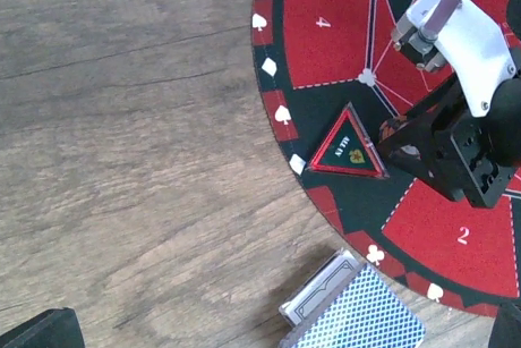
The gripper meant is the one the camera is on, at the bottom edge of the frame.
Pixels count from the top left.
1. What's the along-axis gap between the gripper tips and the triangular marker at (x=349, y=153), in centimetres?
26.2
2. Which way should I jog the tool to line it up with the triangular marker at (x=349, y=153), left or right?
right
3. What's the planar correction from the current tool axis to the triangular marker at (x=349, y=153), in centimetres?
right 5.2 / down 6.7
